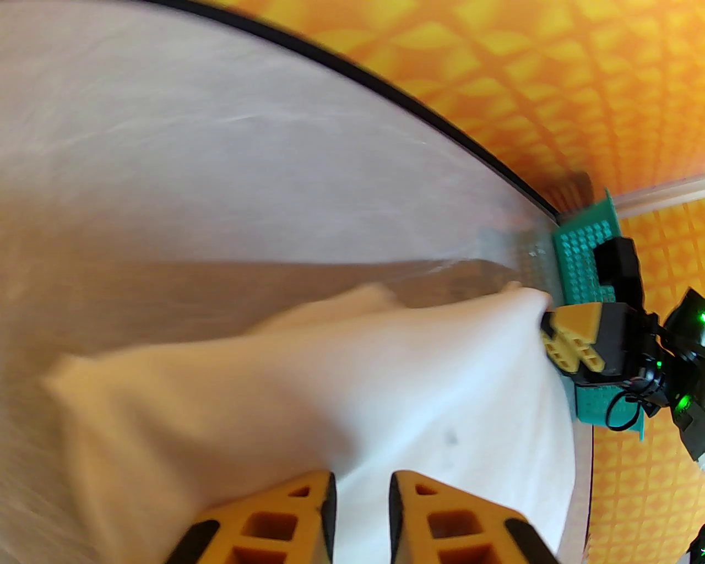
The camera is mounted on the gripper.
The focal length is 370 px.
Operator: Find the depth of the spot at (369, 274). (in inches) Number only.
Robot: 6.3
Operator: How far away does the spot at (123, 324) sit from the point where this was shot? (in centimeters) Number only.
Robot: 8.2
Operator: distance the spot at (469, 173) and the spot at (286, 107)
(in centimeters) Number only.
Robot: 18.0
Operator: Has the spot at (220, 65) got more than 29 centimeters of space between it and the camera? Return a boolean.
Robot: False
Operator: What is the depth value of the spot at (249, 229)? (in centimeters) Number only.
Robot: 11.8
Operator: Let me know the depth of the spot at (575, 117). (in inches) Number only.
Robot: 10.6
